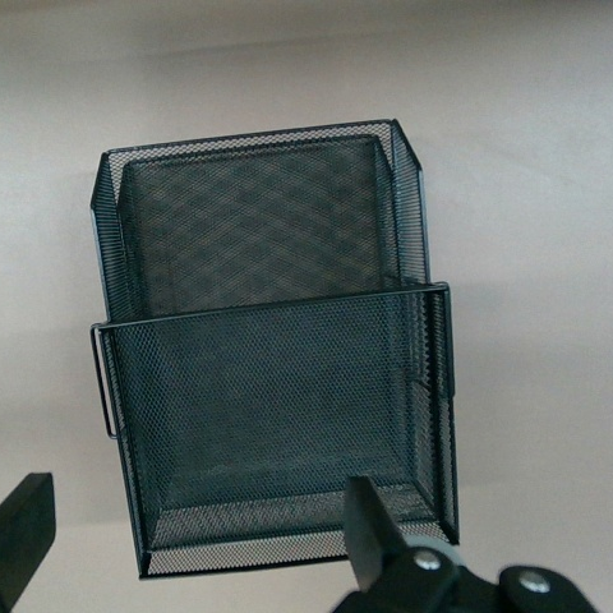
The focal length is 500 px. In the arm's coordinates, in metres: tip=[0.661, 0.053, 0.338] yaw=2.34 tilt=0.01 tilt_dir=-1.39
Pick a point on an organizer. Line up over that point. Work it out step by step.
Organizer: pixel (247, 390)
Where the gripper would land: (227, 331)
Offset right in the picture ≈ 0.019 m
Offset up in the picture ≈ -0.056 m
Picture right, in the arm's axes = (cos(yaw), sin(yaw)) = (cos(2.34), sin(2.34)) = (-0.696, 0.718)
Picture up, in the arm's axes = (-sin(yaw), cos(yaw)) = (-0.718, -0.696)
Move = offset right * picture right + offset up * picture up = 0.019 * (-0.696, 0.718) + (-0.056) * (-0.718, -0.696) = (0.027, 0.053) m
Target = tip + move = (0.661, 0.053) + (0.027, 0.053) = (0.688, 0.106) m
Distance to move = sqrt(0.027^2 + 0.053^2) = 0.059 m
Already lined up (within 0.02 m)? 0.059 >= 0.02, so no
